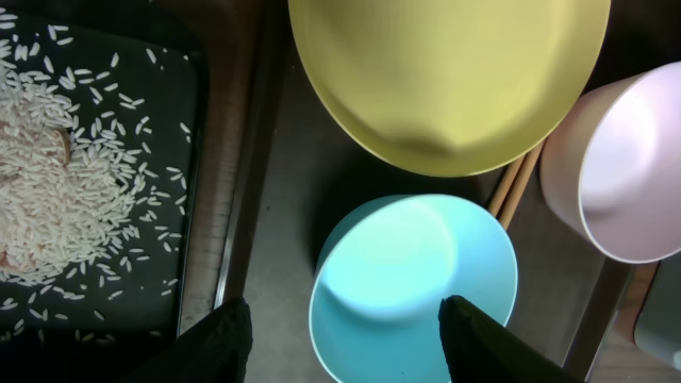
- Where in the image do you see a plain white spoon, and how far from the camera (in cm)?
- I can't find the plain white spoon in this picture.
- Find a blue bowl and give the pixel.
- column 410, row 265
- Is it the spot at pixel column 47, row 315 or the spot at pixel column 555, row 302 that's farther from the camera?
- The spot at pixel column 555, row 302.
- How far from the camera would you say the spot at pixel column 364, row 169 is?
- 21 cm.
